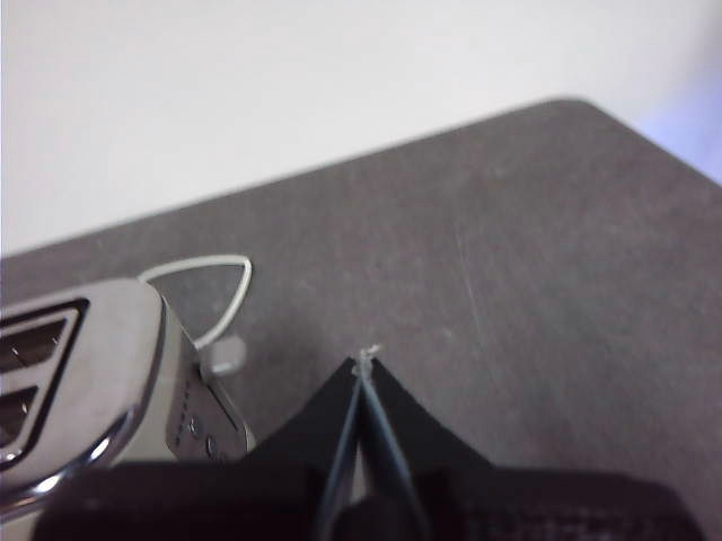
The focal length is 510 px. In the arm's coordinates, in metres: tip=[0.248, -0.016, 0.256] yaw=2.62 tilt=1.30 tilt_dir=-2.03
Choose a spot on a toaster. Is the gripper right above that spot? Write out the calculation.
Toaster: at (106, 382)
Where the gripper would land: below the picture
Error right in the picture ≈ -0.148 m
Error up in the picture ≈ 0.077 m
Picture right, in the arm's axes = (cos(yaw), sin(yaw)) = (cos(2.62), sin(2.62)) = (-0.867, 0.498)
Picture up, in the arm's axes = (-sin(yaw), cos(yaw)) = (-0.498, -0.867)
Move = error right * picture right + error up * picture up = -0.148 * (-0.867, 0.498) + 0.077 * (-0.498, -0.867) = (0.090, -0.140) m
Target = tip + move = (0.248, -0.016) + (0.090, -0.140) = (0.338, -0.156) m
Distance to move = sqrt(0.090^2 + (-0.140)^2) = 0.166 m
Lined up (within 0.02 m)? 0.166 >= 0.02, so no
